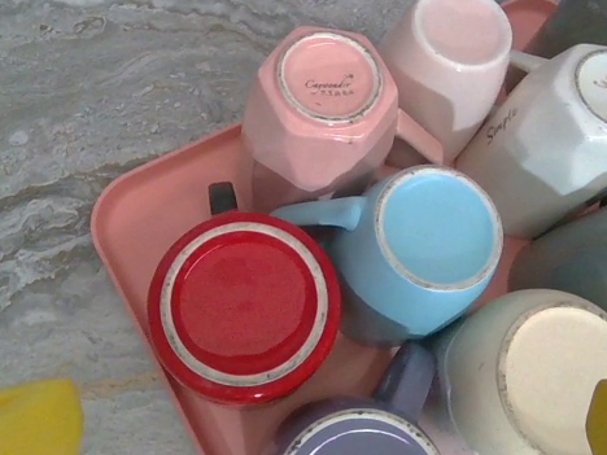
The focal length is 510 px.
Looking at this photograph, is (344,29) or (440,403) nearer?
(440,403)

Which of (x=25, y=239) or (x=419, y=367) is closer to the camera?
(x=419, y=367)

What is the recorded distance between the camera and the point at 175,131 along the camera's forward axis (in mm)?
334

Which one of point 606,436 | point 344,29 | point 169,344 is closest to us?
point 606,436

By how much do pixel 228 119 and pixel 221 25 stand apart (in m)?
0.08

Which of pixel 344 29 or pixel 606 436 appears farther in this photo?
pixel 344 29

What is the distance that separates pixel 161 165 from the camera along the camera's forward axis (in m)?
0.31

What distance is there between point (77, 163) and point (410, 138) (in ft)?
0.68

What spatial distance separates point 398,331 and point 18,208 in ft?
0.77

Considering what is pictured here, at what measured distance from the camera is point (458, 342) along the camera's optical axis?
23.0cm

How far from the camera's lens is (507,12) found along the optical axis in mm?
379

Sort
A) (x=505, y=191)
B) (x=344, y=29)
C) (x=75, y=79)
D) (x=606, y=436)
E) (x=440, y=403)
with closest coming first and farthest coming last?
(x=606, y=436) → (x=440, y=403) → (x=505, y=191) → (x=75, y=79) → (x=344, y=29)

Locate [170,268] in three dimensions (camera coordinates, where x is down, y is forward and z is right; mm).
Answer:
(17, 217, -56)

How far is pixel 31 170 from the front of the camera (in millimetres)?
318

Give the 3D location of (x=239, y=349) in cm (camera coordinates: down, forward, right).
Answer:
(5.0, 21.0, -2.6)

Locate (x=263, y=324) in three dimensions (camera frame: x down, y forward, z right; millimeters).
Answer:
(40, 214, -16)

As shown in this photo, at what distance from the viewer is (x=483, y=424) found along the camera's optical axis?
0.685 feet

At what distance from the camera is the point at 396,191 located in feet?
0.71

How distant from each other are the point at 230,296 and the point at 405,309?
7.6 cm

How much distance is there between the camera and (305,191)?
0.808ft

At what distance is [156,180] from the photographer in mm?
317

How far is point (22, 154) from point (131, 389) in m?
0.16

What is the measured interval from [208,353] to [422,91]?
165 mm
